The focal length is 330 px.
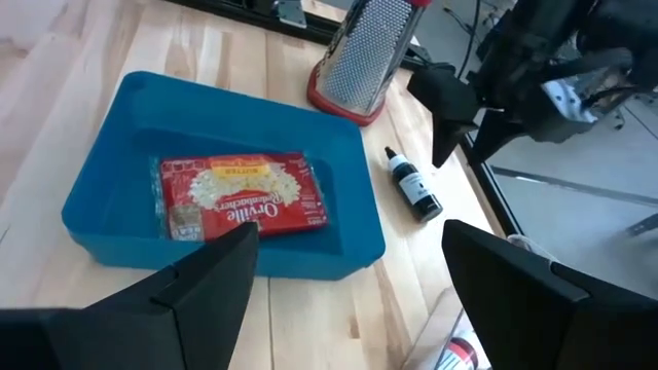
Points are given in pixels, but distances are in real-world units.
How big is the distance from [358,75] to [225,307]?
41.9 centimetres

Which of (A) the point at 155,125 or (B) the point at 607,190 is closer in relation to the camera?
(A) the point at 155,125

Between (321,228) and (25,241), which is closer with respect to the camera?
(25,241)

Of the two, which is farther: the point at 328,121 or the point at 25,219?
the point at 328,121

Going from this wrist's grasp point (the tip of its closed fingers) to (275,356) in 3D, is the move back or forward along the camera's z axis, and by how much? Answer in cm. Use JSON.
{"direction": "forward", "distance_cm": 17.2}

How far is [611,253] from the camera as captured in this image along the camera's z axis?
2.148 meters

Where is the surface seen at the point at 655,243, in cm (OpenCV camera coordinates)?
(240.5, 44.6, 243.4)

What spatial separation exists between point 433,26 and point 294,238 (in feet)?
11.848

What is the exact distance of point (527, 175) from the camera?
2331 millimetres

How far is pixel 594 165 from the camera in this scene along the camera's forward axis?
9.218 ft

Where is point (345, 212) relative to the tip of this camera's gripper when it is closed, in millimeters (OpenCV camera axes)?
(10, 16, 280)

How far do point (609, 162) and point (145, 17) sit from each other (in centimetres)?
371.3

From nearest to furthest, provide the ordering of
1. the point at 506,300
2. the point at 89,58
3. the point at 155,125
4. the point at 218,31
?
the point at 506,300 → the point at 155,125 → the point at 89,58 → the point at 218,31

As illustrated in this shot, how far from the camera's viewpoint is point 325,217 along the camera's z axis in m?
0.364

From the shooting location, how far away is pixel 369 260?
0.989ft

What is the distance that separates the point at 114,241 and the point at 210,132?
190mm

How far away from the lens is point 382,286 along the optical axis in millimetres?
363

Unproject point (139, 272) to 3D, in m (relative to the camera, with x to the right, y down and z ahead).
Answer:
(-0.160, 0.076, 0.281)

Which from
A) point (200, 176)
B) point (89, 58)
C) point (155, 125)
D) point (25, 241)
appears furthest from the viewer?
point (89, 58)

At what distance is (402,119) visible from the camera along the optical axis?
0.582m

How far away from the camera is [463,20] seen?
3.819m

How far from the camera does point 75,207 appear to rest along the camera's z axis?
0.775 ft

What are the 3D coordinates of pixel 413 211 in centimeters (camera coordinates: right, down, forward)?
(11.6, 3.9, 45.3)

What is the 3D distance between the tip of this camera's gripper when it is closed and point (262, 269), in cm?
21.7

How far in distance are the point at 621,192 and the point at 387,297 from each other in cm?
330.5

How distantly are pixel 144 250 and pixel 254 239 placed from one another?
7.49 inches

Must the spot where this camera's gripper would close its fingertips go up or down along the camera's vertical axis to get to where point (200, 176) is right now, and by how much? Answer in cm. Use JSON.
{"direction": "up", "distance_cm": 2.5}
